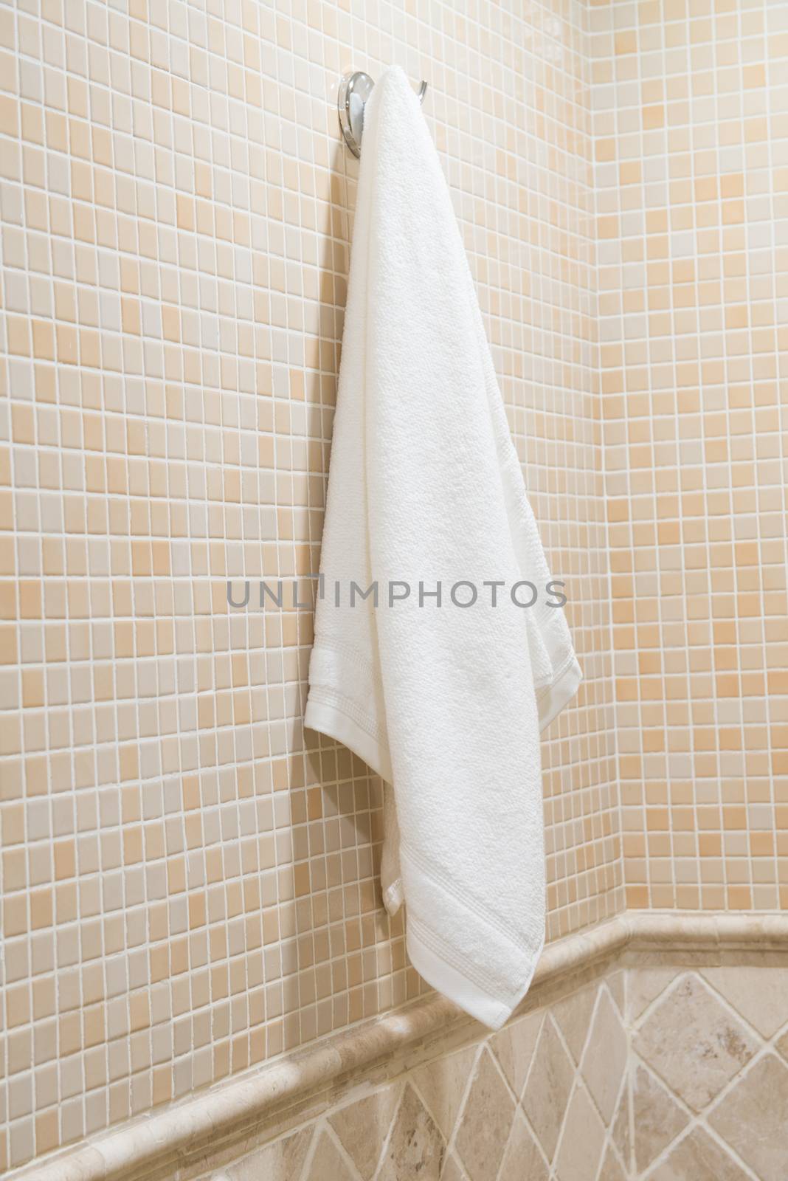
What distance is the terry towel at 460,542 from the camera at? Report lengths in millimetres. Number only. 1101
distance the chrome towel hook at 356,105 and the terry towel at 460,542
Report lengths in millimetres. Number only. 312
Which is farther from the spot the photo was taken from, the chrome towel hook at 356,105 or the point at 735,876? point at 735,876
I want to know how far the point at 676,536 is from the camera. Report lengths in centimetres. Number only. 143
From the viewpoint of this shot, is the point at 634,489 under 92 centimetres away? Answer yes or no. No
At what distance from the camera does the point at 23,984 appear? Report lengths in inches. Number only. 37
